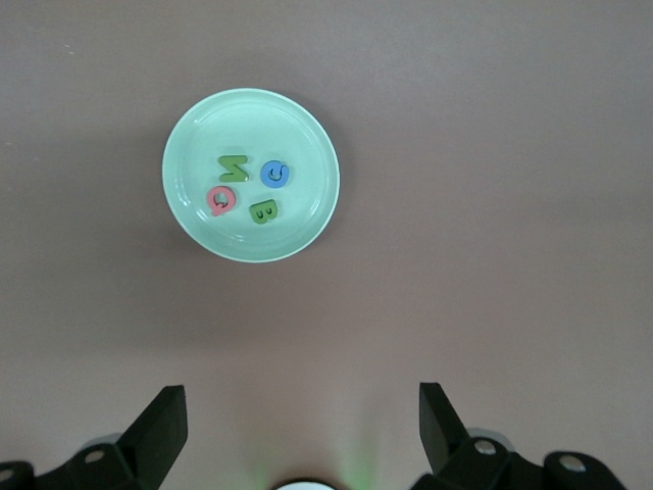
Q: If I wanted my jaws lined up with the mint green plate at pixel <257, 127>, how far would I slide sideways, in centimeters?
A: 6.7 left
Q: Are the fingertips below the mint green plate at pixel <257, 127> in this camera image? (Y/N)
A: Y
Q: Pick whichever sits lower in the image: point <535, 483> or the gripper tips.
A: point <535, 483>
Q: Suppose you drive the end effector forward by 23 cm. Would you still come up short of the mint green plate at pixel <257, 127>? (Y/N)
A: Y
